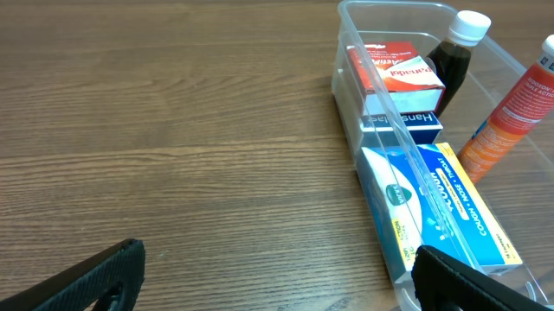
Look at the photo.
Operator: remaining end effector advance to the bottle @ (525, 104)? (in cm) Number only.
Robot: 12
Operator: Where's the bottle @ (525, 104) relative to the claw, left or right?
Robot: right
